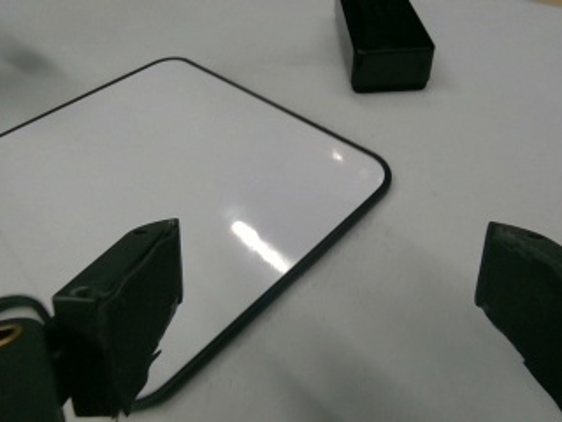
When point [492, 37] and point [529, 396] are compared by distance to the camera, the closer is point [529, 396].
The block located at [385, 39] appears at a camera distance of 23.1 centimeters.
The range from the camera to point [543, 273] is 7.3 centimeters.
